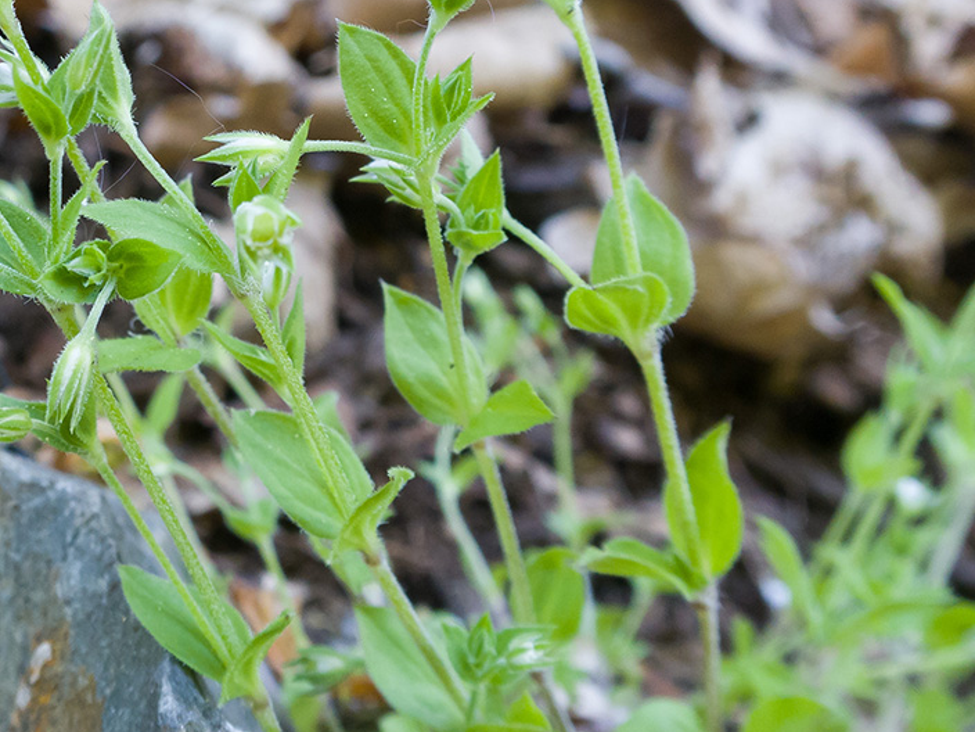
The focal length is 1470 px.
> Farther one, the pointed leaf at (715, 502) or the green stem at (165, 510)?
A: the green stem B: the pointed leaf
B
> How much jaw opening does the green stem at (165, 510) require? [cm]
0.2 centimetres
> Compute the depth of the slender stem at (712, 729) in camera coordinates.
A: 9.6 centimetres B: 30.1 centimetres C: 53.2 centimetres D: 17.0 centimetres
D
